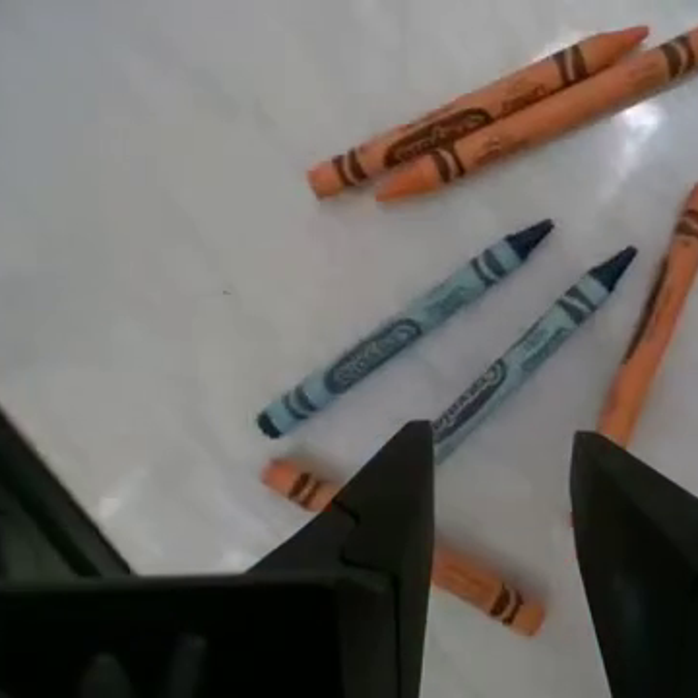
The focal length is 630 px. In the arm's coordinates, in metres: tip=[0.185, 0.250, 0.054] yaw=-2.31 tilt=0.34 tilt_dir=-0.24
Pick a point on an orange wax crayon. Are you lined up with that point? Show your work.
Orange wax crayon: at (464, 578)
Going straight down, the gripper lands at: (520, 410)
Error right in the picture ≈ -0.014 m
Error up in the picture ≈ -0.044 m
Picture right, in the arm's axes = (cos(yaw), sin(yaw)) = (cos(-2.31), sin(-2.31)) = (-0.674, -0.739)
Picture up, in the arm's axes = (-sin(yaw), cos(yaw)) = (0.739, -0.674)
Move = error right * picture right + error up * picture up = -0.014 * (-0.674, -0.739) + (-0.044) * (0.739, -0.674) = (-0.023, 0.040) m
Target = tip + move = (0.185, 0.250) + (-0.023, 0.040) = (0.162, 0.290) m
Distance to move = sqrt((-0.023)^2 + 0.040^2) = 0.046 m
Lined up (within 0.02 m)? 0.046 >= 0.02, so no
